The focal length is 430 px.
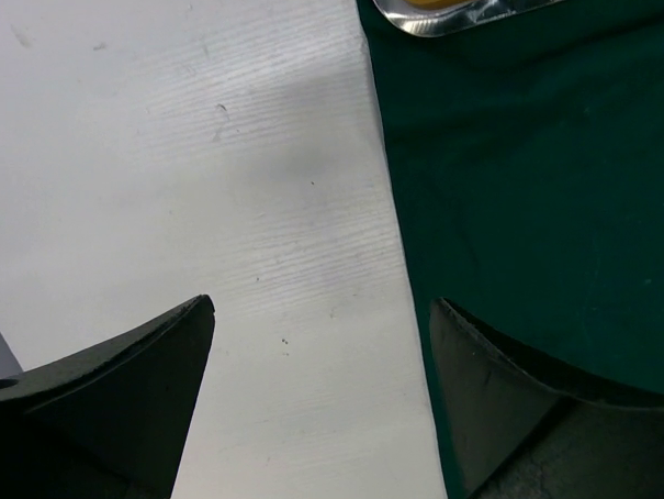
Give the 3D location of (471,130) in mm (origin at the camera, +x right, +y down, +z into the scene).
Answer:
(84, -72, 260)

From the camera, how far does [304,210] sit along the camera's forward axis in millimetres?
279

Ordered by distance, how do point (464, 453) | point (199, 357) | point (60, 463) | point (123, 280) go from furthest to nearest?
point (123, 280), point (199, 357), point (464, 453), point (60, 463)

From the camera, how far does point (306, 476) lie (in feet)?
1.149

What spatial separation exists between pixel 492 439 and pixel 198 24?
0.250 m

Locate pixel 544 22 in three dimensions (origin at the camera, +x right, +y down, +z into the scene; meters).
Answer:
(0.121, -0.129, 0.243)

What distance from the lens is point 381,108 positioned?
253 mm

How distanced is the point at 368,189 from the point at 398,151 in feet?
0.100

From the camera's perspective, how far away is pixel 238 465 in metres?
0.343

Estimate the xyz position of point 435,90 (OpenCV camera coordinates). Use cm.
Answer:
(6.0, -9.2, 25.0)

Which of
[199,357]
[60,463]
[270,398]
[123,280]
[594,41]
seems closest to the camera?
[60,463]

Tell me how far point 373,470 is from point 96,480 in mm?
319

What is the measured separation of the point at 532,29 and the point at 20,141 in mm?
306

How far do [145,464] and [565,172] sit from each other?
0.282 m

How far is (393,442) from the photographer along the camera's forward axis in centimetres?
34.4

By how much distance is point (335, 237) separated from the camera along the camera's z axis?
28.6 cm

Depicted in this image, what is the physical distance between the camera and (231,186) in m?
0.272

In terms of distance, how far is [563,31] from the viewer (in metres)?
0.245

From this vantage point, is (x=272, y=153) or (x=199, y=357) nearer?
(x=199, y=357)

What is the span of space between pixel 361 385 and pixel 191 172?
19.4cm

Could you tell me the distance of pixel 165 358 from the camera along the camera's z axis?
0.352ft

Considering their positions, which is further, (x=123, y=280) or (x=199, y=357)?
(x=123, y=280)
